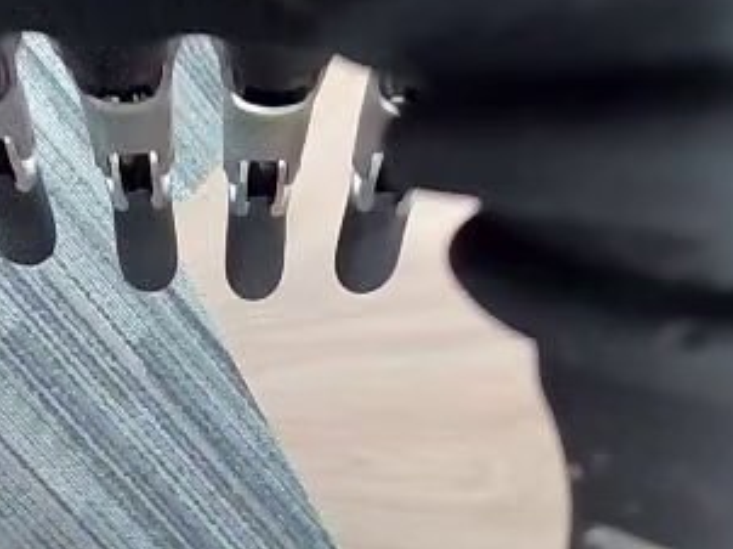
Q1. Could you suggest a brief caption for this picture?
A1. Striped and pale surfaces behind a slotted edge

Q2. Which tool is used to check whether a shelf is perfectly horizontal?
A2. A spirit level

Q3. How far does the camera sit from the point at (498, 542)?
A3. The estimated depth of the point at (498, 542) from the camera is 41.5 cm.

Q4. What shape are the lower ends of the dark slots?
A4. Rounded, like a U

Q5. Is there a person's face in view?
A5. No

